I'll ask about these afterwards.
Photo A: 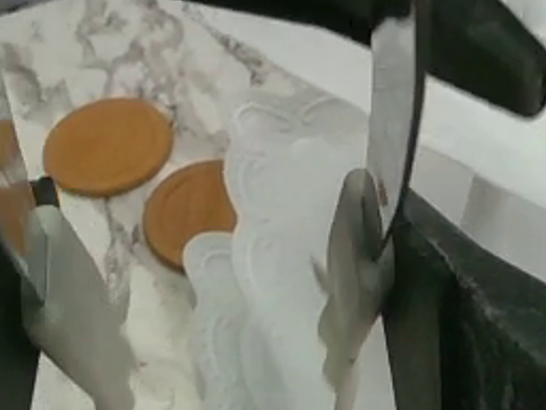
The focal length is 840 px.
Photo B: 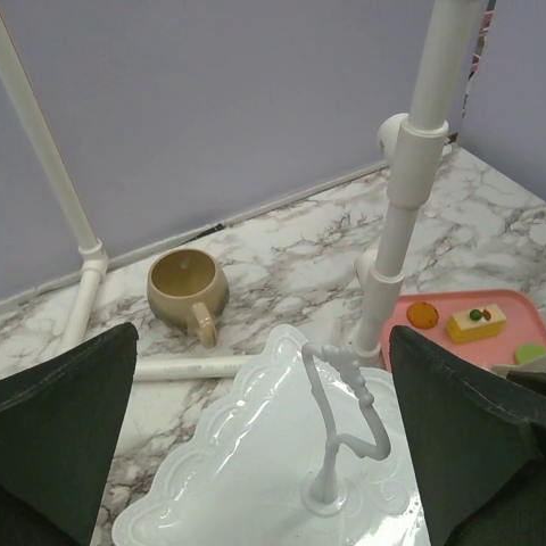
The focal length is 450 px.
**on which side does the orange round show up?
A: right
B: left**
A

